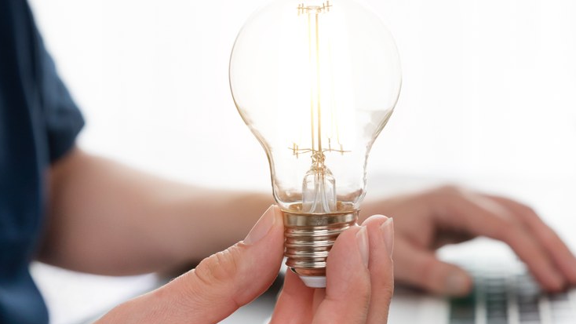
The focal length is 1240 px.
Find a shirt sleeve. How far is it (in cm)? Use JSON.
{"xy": [56, 105], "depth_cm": 105.3}
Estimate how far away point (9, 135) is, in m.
1.013
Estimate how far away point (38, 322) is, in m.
0.990
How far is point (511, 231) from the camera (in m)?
0.875
